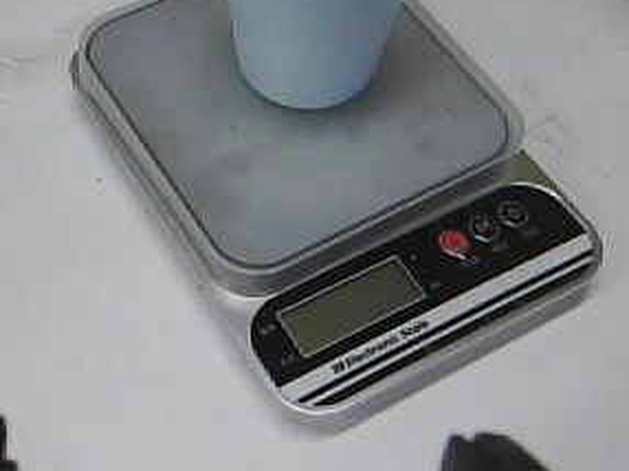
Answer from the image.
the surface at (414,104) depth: 43.9 centimeters
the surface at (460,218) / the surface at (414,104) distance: 5.1 centimeters
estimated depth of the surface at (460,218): 42.7 centimeters
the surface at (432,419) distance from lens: 40.1 centimeters
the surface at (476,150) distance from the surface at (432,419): 10.7 centimeters
